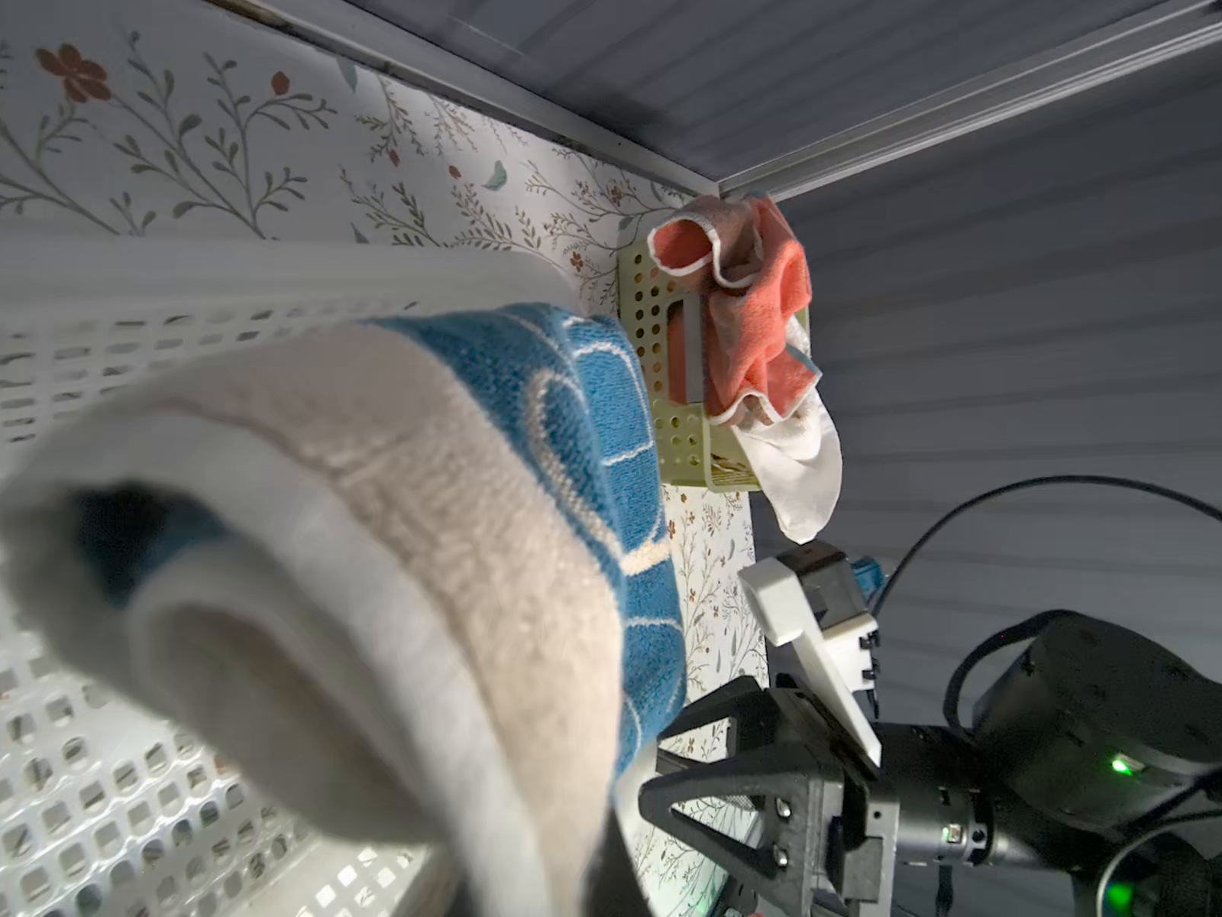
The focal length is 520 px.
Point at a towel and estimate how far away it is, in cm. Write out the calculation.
Position in the image: (734, 256)
Opposite edges: (707, 196), (785, 416)
Span in the image = √((785 - 707)² + (416 - 196)²) = 233 px
True span ≈ 16.9 cm
Depth = focal length × true span / span in the image = 520 × 16.9 / 233 = 37.7 cm
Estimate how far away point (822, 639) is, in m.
0.228
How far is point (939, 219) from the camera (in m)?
0.568
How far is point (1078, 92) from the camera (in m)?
0.487
